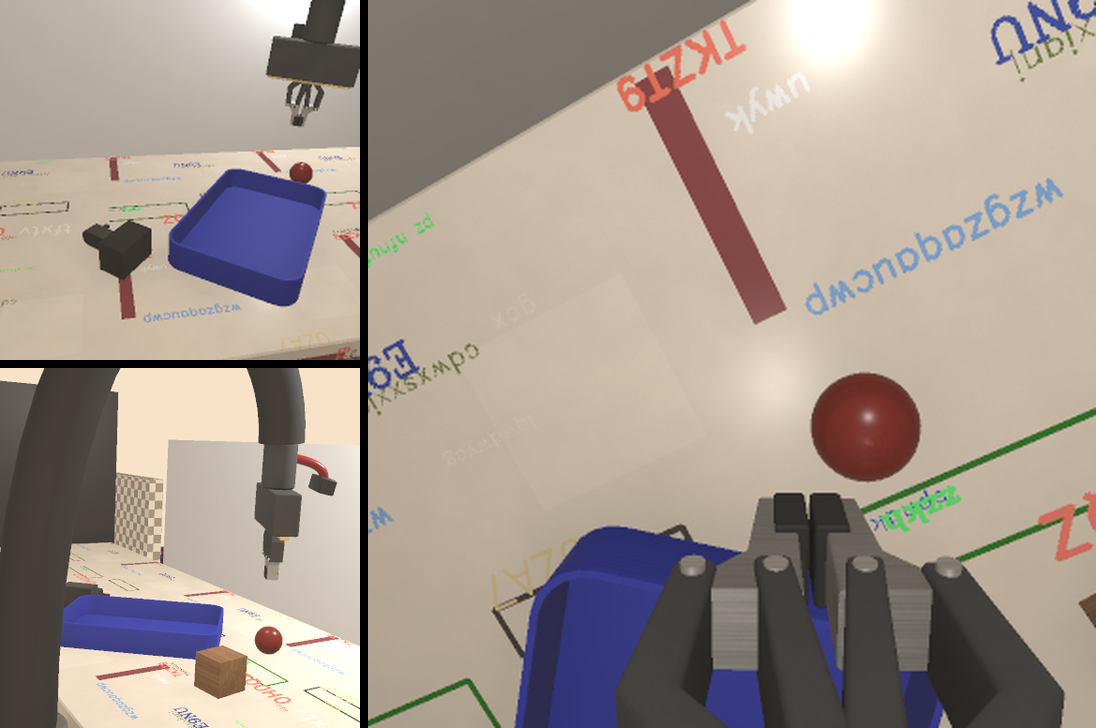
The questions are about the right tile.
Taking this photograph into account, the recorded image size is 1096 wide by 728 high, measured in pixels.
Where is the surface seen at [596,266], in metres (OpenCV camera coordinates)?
(-0.057, -0.041, 0.252)

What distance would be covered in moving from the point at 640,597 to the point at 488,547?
76mm

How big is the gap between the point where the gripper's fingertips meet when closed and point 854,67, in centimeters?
17.9

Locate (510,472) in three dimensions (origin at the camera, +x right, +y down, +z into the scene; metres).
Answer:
(-0.101, 0.050, 0.274)

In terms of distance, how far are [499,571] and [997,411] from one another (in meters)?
0.240

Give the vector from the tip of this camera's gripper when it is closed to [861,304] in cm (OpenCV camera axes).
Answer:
(3.6, -6.5, 10.0)

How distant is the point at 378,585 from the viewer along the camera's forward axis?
0.961ft

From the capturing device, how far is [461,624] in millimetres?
292

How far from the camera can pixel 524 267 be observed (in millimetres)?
255

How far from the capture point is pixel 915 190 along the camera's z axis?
0.759 feet

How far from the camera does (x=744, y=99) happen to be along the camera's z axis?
23.3cm

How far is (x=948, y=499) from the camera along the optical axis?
25.3 cm

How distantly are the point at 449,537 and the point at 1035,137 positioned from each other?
12.16 inches

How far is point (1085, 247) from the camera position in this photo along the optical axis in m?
0.228

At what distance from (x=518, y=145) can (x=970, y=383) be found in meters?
0.212

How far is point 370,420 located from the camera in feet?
0.908

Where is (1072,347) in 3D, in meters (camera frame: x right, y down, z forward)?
(0.140, -0.007, 0.236)

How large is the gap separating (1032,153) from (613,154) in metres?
0.167

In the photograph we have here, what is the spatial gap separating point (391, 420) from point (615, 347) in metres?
0.111

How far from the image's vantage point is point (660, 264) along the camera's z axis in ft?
0.815
